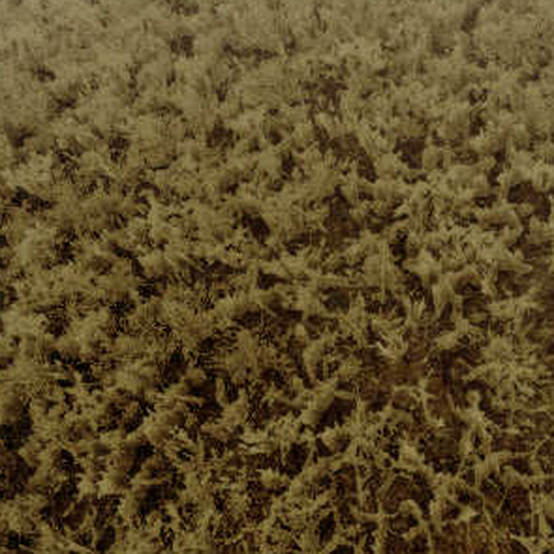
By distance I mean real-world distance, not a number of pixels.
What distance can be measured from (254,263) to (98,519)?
236 cm

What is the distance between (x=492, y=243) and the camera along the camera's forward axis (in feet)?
16.3

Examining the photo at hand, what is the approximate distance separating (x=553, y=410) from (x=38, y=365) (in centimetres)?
417

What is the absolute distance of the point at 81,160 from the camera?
6727 mm

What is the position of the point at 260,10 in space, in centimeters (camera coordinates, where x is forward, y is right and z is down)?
(629, -18, -297)

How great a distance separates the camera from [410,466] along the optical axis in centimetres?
421

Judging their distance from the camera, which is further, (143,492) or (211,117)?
(211,117)

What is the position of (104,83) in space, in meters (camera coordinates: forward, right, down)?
(6.74, -2.00, -2.27)

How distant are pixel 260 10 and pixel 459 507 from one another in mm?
5098

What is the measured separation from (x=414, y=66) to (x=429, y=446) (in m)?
3.76

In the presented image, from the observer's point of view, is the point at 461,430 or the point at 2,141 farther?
the point at 2,141

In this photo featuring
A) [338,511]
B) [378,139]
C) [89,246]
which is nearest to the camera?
[338,511]

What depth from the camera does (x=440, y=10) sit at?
6166mm

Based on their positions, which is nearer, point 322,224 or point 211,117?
point 322,224

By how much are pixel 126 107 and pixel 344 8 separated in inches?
112

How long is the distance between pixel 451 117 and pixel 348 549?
12.2 ft

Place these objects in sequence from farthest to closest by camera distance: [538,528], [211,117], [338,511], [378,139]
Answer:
[211,117] → [378,139] → [338,511] → [538,528]

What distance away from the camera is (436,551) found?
14.4ft

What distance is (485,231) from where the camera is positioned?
16.9ft

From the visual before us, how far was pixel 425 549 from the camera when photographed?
14.4ft

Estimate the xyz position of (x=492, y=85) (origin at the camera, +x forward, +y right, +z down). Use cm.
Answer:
(530, 200, -179)

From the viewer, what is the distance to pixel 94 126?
22.6ft

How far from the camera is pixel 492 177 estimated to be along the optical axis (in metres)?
5.49
